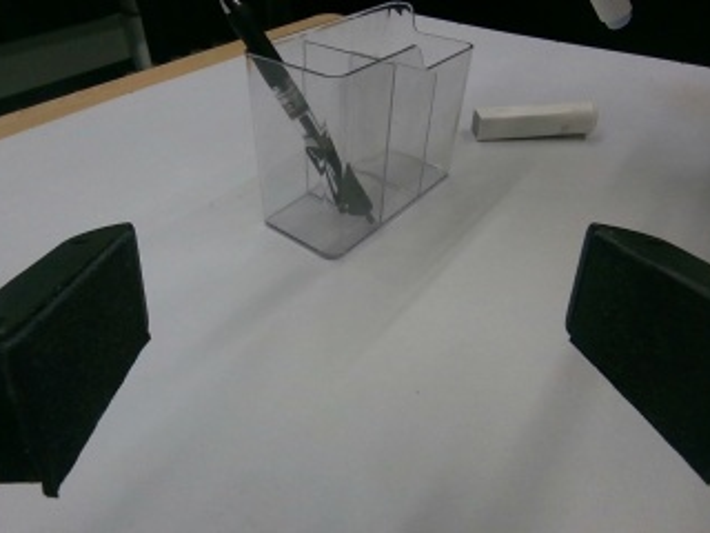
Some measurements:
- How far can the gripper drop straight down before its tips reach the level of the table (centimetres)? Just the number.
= 10.0
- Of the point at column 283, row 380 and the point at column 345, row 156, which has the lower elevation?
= point at column 283, row 380
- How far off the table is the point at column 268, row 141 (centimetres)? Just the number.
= 5.9
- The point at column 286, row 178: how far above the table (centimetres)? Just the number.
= 4.0
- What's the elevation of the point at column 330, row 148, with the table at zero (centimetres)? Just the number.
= 6.6
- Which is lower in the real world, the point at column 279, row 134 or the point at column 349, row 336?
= point at column 349, row 336
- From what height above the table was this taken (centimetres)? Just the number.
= 17.6
